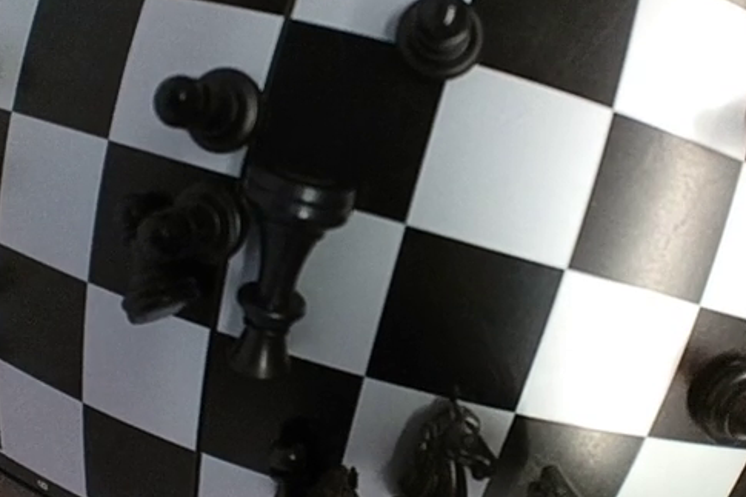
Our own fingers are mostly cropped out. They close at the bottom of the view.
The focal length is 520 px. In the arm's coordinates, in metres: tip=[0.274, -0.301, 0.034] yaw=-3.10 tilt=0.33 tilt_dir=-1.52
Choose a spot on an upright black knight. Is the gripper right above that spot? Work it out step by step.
Upright black knight: pixel (432, 483)
Spot straight below the gripper: (444, 491)
Error right in the image ≈ -0.002 m
Error up in the image ≈ 0.002 m
Image right, in the arm's axes = (cos(yaw), sin(yaw)) = (cos(-3.10), sin(-3.10)) = (-0.999, -0.042)
Image up, in the arm's axes = (-sin(yaw), cos(yaw)) = (0.042, -0.999)
Move = error right × image right + error up × image up = -0.002 × (-0.999, -0.042) + 0.002 × (0.042, -0.999) = (0.002, -0.002) m
Target = tip + move = (0.274, -0.301) + (0.002, -0.002) = (0.276, -0.303) m
Length of the move = √(0.002² + (-0.002)²) = 0.003 m
Lined up (within 0.02 m)? 0.003 < 0.02, so yes
